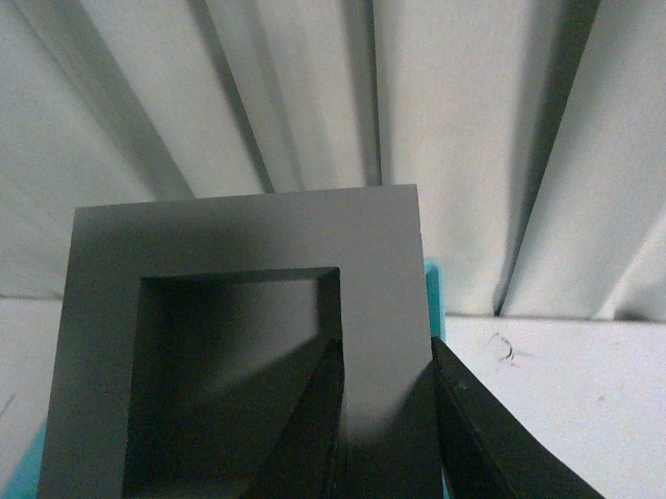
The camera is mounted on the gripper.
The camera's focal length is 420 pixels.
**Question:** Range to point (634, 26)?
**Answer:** 7.5 inches

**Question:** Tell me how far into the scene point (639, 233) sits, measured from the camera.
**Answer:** 11.4 inches

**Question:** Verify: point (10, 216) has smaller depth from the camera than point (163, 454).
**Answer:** No

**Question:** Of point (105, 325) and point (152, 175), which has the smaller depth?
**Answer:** Point (105, 325)

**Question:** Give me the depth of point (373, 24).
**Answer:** 9.0 inches

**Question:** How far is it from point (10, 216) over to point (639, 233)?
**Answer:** 21.7 inches

